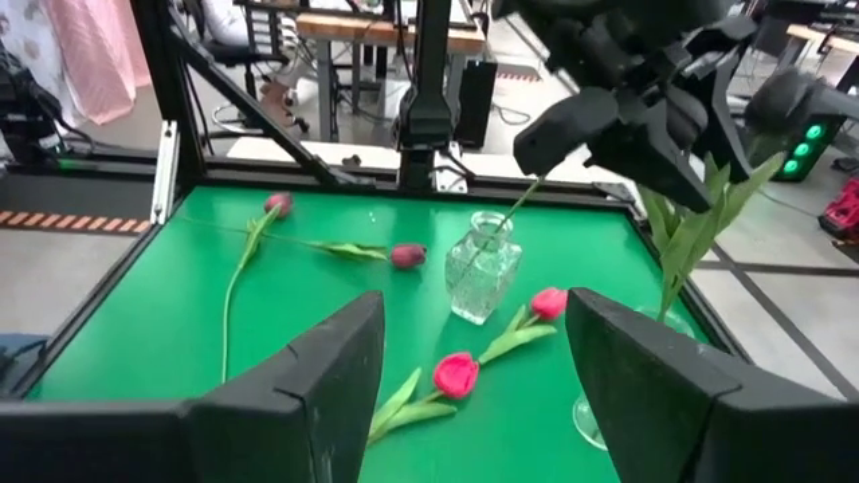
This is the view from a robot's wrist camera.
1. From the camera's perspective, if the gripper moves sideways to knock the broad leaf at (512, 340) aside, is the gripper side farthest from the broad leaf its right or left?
Left
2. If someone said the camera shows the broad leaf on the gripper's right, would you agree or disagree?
Agree
